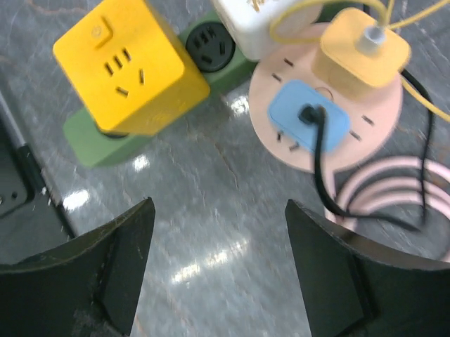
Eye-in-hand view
Q: A person stands in front of the camera, facing it. Which of their hands, left or right, is farther from the blue plug seen at <306, 119>?
A: right
Q: If the pink round socket seen at <267, 84> were in the middle of the frame, which direction, right or left, would the camera turn to put the yellow cube adapter seen at <130, 67> there instead?
A: left
Q: Counting sideways only, which of the yellow plug seen at <362, 53> or the yellow cube adapter seen at <130, 67> sits farther from the right side of the frame?
A: the yellow cube adapter
Q: If the yellow plug seen at <362, 53> were moved farther out on its current side of the gripper, which way would it go in the image, right or left?
A: right
